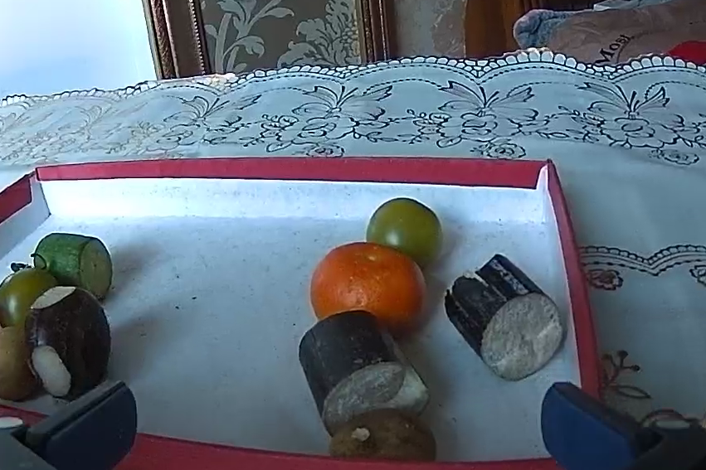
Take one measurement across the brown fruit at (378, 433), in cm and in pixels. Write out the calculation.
True size ≈ 2.9 cm
Edge pixels: (334, 431), (433, 437)
Apparent size = √((433 − 334)² + (437 − 431)²) = 99 px
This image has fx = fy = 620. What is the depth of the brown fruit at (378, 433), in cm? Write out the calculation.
Distance = focal length × true size ÷ apparent size = 620 × 2.9 ÷ 99 = 18.2 cm
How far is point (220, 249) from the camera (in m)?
0.316
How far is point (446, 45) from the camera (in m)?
1.189
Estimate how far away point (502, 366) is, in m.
0.210
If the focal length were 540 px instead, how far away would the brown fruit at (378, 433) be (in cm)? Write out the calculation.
Distance = focal length × true size ÷ apparent size = 540 × 2.9 ÷ 99 = 15.8 cm
